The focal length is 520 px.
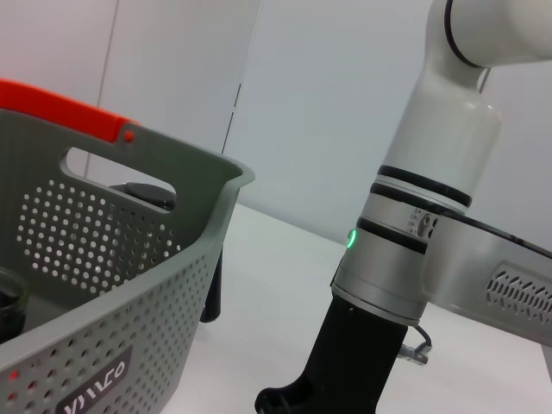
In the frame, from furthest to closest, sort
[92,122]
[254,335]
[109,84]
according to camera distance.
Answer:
1. [109,84]
2. [254,335]
3. [92,122]

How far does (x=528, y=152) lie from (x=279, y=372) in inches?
21.54

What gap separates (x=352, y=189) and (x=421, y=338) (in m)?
0.323

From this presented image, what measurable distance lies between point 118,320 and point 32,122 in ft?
0.866

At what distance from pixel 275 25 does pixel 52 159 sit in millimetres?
555

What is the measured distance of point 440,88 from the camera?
0.316m

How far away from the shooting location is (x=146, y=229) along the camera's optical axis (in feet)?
1.452

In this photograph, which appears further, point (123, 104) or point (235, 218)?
point (235, 218)

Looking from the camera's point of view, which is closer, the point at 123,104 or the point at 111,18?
the point at 111,18

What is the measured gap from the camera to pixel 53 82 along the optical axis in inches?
20.62

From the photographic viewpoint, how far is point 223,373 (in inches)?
18.45

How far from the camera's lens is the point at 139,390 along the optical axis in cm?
31.8

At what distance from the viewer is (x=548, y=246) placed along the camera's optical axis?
0.820 meters

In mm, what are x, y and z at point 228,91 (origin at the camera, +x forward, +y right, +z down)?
(912, -71, -206)

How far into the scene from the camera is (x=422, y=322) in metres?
0.700

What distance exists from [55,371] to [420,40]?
763 mm

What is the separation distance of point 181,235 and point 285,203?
52.9 centimetres

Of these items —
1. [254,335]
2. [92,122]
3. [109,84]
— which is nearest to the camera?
[92,122]

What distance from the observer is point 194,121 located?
0.832 m

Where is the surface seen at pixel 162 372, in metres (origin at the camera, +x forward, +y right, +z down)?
(0.352, -0.071, 0.108)

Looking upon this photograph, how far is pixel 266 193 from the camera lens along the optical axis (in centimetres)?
95.9

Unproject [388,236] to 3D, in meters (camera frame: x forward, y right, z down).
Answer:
(0.313, 0.070, 0.016)

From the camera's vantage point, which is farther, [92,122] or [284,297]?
[284,297]
